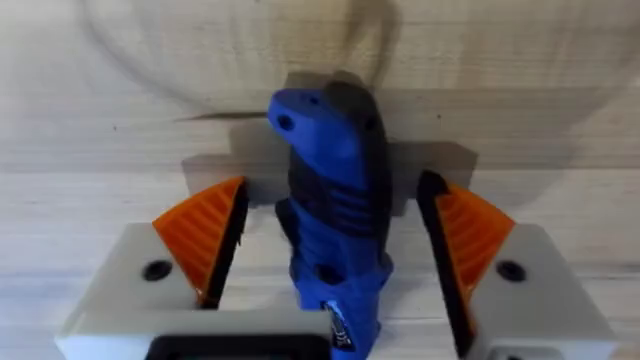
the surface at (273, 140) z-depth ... 18.0 centimeters
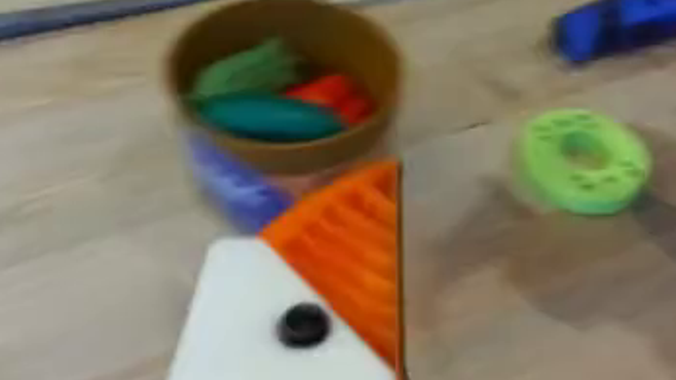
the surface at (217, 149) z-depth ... 38.7 centimeters
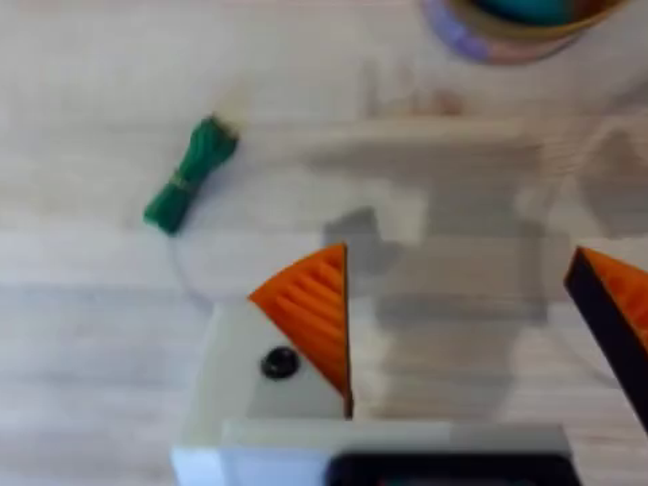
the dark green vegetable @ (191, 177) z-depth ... 37.7 centimeters
